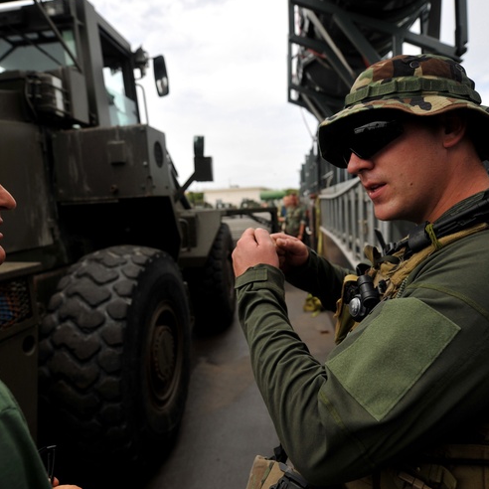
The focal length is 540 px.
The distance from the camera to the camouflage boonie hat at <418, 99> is 88 cm.
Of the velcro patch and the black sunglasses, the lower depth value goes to the velcro patch.
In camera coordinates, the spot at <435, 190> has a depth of 92 cm.
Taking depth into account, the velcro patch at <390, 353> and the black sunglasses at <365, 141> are 40 cm apart.
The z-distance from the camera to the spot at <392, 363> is 70 cm.
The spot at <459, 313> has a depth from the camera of 69 cm.
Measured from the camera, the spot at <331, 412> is 72 cm away.
